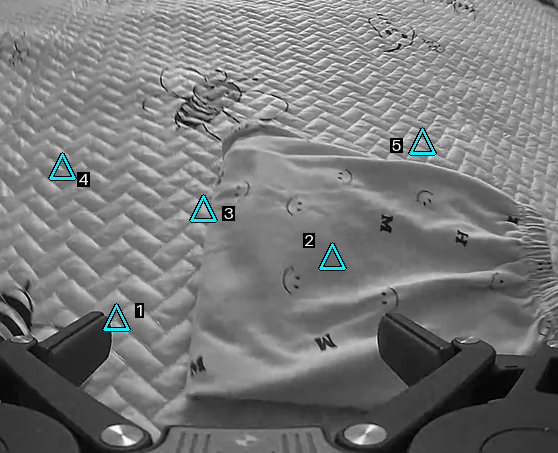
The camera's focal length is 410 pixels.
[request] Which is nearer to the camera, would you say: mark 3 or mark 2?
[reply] Mark 2.
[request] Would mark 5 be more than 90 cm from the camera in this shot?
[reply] No.
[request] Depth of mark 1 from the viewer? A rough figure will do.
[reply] That's 23 cm.
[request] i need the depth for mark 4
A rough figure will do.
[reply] Its depth is about 31 cm.
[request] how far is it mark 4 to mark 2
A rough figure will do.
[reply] It comes to 23 cm.
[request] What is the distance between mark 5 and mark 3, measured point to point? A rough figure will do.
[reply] About 22 cm, straight-line.
